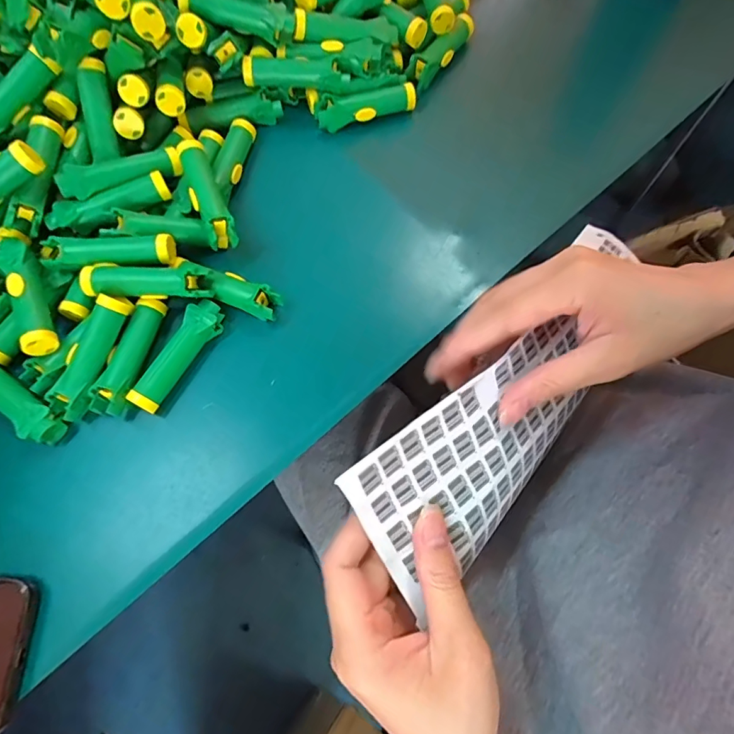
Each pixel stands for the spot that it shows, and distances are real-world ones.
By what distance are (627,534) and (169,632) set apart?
0.908 meters

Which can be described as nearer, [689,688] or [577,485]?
[689,688]

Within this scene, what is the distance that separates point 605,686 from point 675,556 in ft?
0.250

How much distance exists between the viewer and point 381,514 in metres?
0.226

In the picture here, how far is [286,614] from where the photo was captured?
92.8 cm

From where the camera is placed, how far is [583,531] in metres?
0.318

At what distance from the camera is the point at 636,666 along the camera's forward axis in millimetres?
235

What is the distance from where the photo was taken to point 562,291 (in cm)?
22.7

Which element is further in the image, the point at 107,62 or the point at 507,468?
the point at 107,62

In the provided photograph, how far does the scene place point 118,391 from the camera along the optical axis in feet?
0.960

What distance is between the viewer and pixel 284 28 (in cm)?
34.8

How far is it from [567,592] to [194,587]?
84.1 centimetres

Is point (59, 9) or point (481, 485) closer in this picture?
point (481, 485)

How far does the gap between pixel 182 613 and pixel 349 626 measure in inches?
34.23

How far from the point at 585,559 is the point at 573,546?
0.012m

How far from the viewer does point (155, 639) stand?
2.942 ft

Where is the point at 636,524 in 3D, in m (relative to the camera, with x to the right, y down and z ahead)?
(0.175, 0.102, 0.305)

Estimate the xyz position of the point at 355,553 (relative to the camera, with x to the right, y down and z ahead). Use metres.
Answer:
(-0.006, 0.088, 0.221)

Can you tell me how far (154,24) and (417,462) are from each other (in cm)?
31.5

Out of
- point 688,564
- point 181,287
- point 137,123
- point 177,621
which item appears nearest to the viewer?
point 688,564

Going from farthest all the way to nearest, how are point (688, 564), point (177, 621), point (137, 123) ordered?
1. point (177, 621)
2. point (137, 123)
3. point (688, 564)

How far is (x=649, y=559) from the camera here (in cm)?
27.8

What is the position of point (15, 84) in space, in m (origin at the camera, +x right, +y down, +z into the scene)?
(-0.230, -0.184, 0.305)
